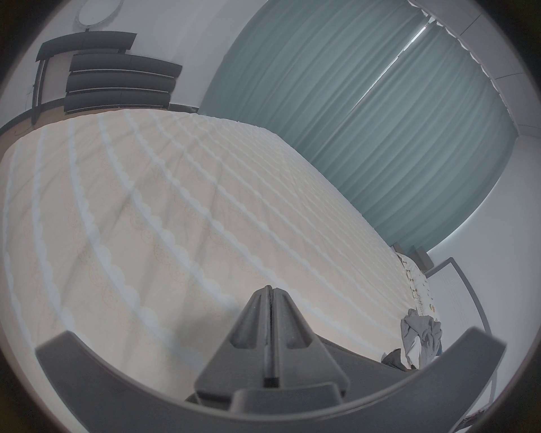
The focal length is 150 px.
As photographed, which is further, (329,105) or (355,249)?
(329,105)

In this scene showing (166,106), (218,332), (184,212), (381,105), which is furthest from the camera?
(166,106)

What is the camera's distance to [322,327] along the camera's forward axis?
20.6cm

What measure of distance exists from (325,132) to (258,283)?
4.692 feet

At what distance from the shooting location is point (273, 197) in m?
0.387

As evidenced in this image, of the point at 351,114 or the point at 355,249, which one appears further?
the point at 351,114

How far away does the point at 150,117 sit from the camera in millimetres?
284

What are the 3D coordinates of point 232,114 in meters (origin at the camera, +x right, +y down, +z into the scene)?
(-0.441, -1.254, 1.539)

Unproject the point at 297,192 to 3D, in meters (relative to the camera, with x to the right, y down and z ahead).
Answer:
(0.101, -0.085, 0.505)

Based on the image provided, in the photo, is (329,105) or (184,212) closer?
(184,212)

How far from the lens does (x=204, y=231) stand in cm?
20.6

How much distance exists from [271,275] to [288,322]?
0.170 m

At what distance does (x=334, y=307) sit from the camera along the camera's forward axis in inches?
9.85

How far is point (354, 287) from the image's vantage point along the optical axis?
33.2 centimetres

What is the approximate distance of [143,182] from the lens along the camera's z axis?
0.614 ft

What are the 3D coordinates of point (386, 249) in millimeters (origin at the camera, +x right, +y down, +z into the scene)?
(832, 235, 854)

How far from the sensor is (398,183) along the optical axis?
106.4 cm

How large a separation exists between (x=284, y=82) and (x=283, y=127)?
486 mm

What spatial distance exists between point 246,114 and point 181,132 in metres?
1.455

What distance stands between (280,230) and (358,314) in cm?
27.8

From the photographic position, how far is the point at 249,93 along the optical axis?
133.4 cm

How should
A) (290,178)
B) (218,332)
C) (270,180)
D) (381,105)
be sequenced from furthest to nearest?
(381,105) → (290,178) → (270,180) → (218,332)

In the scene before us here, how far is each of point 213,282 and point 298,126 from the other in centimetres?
151.2
